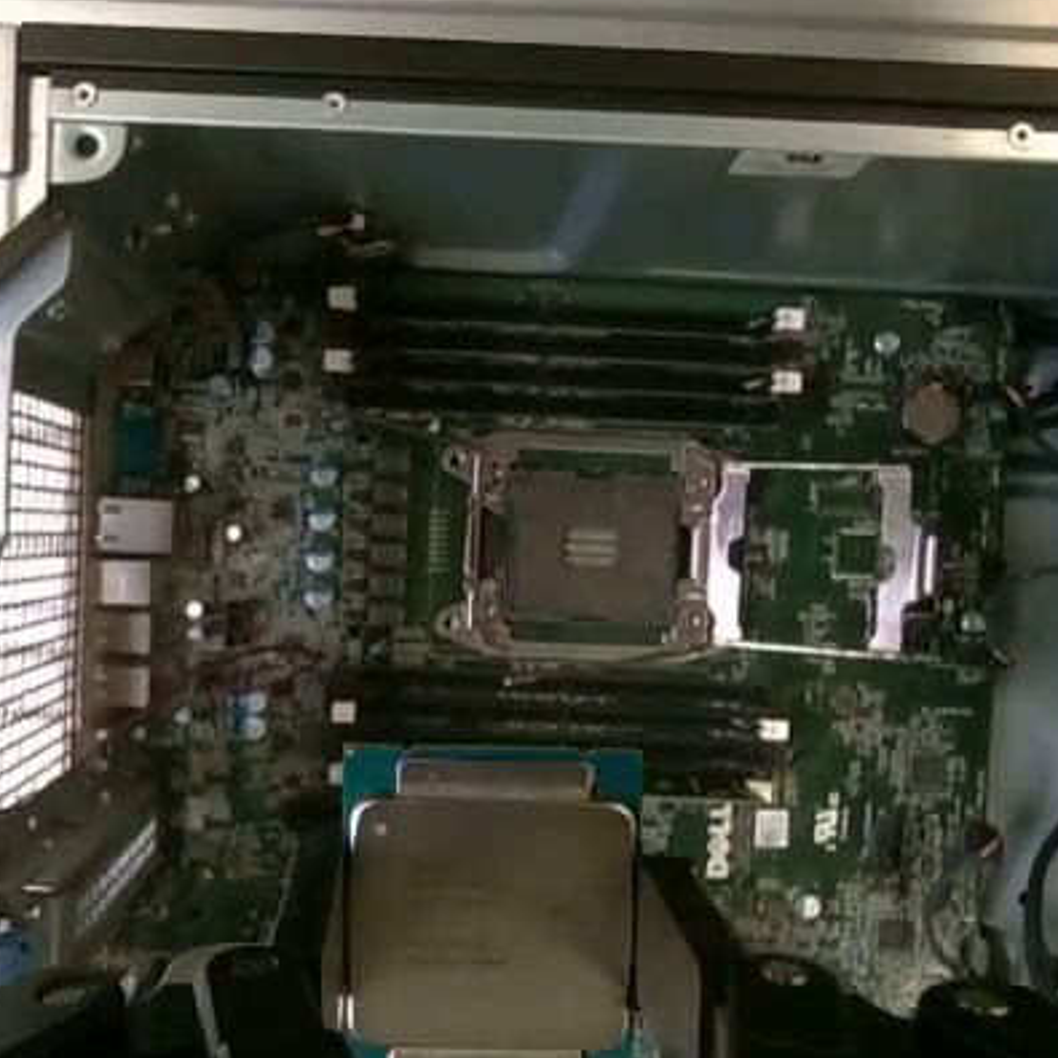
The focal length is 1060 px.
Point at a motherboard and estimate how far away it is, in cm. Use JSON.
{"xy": [670, 523], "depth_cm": 36.0}
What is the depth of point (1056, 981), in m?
0.37
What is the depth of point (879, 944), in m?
0.37
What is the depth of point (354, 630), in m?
0.36
